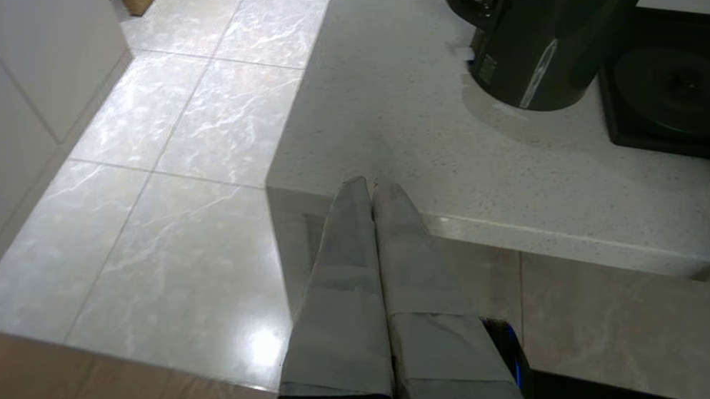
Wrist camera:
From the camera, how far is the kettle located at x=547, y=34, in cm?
47.0 centimeters
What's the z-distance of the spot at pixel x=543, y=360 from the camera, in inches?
48.4 inches
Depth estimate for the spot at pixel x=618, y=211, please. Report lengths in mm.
460 millimeters
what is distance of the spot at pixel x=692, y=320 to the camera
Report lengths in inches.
51.0 inches
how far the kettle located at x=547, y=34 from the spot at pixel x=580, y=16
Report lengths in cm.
3.1 centimeters
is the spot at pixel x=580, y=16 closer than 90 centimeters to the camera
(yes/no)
yes
